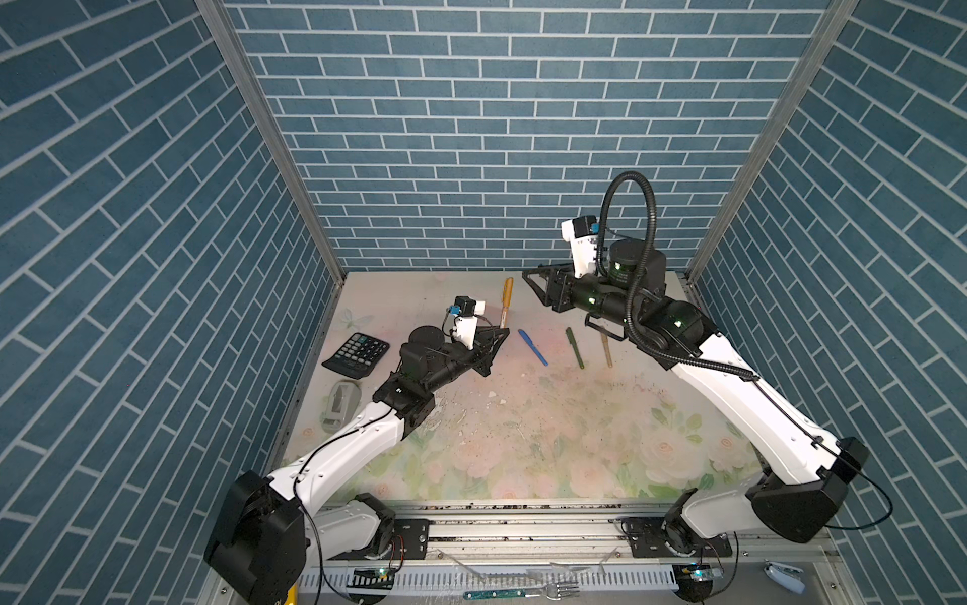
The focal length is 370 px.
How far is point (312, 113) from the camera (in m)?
0.876
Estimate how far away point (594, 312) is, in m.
0.560
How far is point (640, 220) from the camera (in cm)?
111.4
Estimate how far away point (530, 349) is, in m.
1.058
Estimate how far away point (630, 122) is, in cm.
89.2
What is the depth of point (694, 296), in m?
1.248
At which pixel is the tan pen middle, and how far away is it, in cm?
(604, 333), 55.0 cm
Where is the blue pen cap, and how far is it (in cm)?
(524, 336), 107.8 cm
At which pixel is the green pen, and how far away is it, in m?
(570, 336), 1.073 m
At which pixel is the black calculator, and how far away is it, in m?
(357, 357), 1.007 m
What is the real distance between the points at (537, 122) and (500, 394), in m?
0.679
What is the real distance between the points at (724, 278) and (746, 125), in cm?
42.0
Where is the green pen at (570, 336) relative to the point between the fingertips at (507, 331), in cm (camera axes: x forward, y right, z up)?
32.6, 18.8, -3.5
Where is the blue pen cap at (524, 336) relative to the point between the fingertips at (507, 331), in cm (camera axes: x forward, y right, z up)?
33.1, 5.4, -3.4
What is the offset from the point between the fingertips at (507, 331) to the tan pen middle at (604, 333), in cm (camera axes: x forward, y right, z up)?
-19.7, 14.1, 0.9
